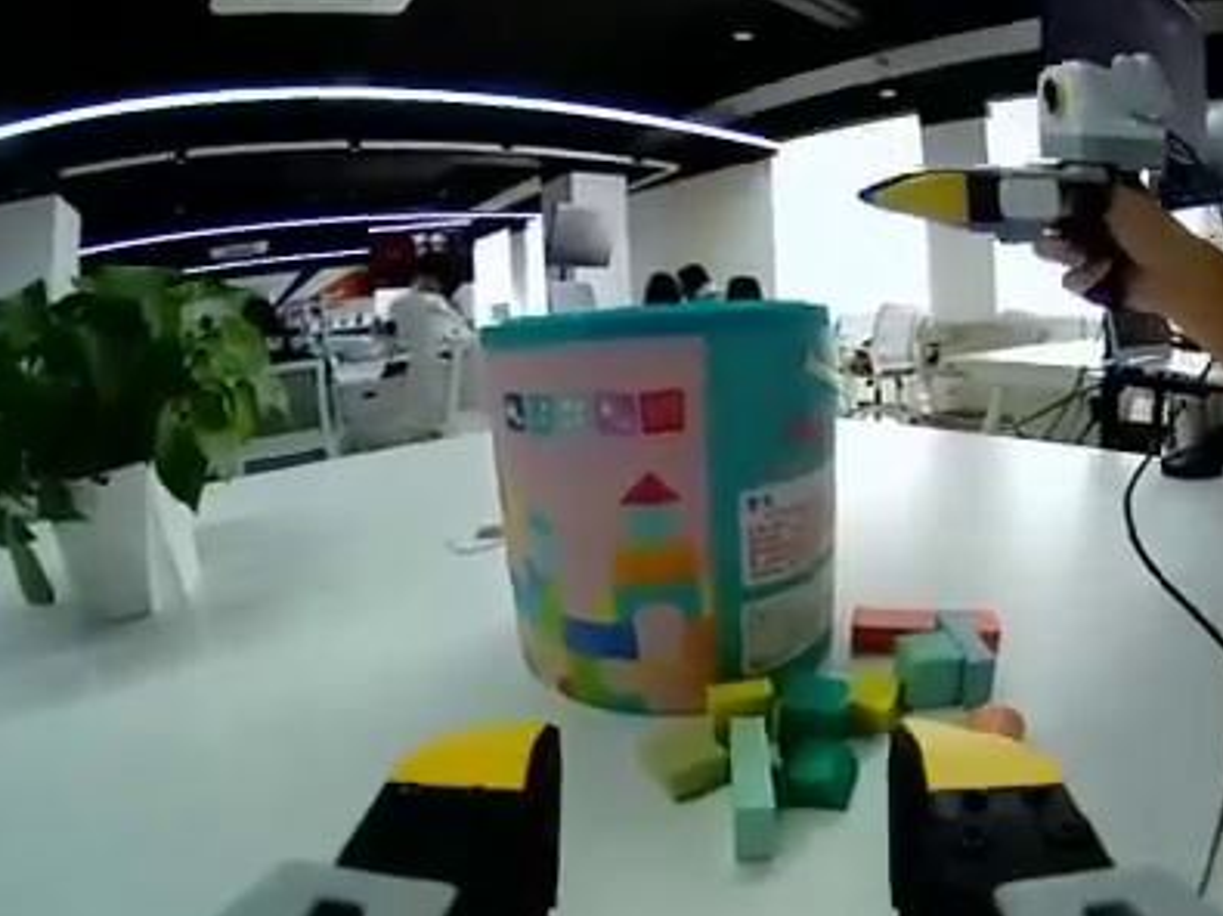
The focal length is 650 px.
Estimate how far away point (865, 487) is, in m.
0.722
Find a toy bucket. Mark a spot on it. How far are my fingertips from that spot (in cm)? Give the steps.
Where the fingertips would meet: pixel (694, 699), depth: about 12.4 cm
Toy bucket: pixel (661, 434), depth: about 28.7 cm
Forward = object depth - fingertip depth = 28.7 - 12.4 = 16.3 cm
Right of the fingertips: about -1.8 cm
Down from the fingertips: about -5.6 cm
Total distance = sqrt(forward^2 + right^2 + down^2) = sqrt(16.3^2 + (-1.8)^2 + (-5.6)^2) = 17.3 cm
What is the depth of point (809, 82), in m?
4.510
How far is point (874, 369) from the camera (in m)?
4.575
